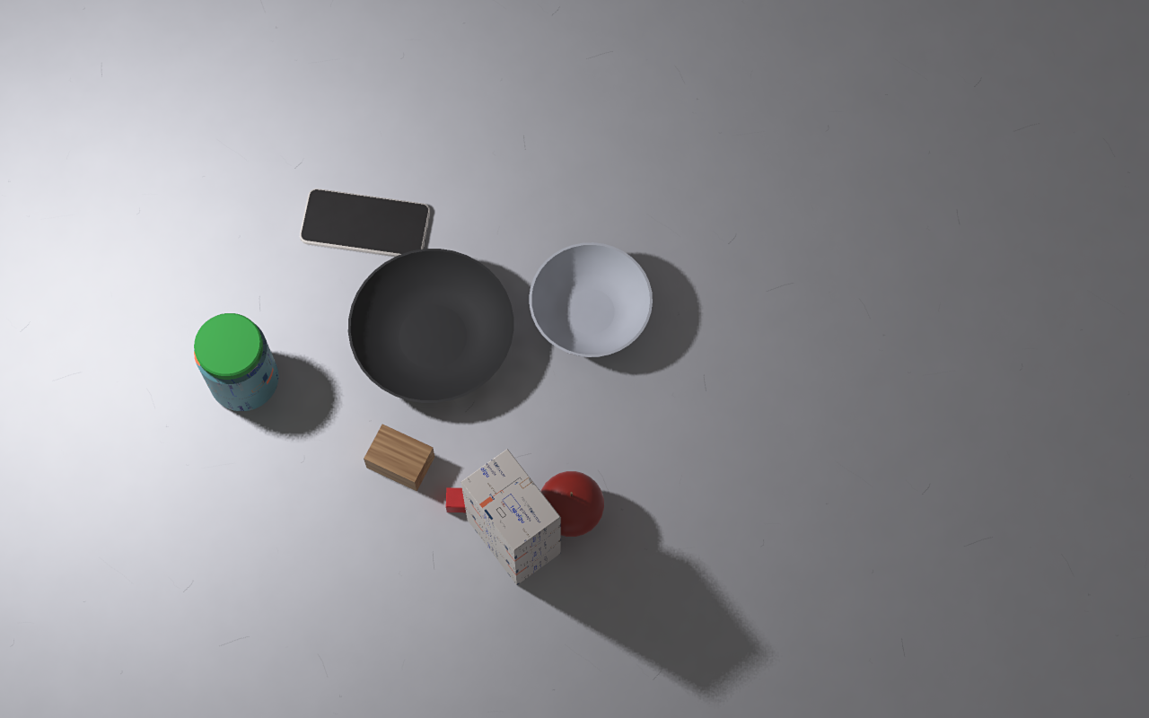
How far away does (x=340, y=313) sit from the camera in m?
2.23

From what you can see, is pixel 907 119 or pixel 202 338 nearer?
pixel 202 338

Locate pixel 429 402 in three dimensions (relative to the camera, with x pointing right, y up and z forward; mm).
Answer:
(-165, -50, 2151)

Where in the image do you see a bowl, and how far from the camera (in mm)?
(431, 325), 2225 mm

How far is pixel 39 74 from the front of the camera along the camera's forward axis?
2.34m

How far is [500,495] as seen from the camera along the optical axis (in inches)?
78.58

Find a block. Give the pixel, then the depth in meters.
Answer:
(454, 500), 2.132 meters

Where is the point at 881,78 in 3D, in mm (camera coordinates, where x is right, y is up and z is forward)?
(382, 348, 2347)

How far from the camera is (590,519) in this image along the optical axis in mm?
2094

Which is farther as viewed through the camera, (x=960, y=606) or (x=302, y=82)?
(x=302, y=82)

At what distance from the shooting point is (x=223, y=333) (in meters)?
2.10

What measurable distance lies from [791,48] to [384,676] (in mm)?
922

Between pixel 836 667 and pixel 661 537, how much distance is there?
242 millimetres

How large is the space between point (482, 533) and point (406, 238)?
0.38 meters

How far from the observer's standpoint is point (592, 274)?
7.359 feet

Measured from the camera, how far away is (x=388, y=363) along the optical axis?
7.222ft

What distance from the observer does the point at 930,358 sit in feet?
7.29

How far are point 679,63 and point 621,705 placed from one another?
0.80 meters
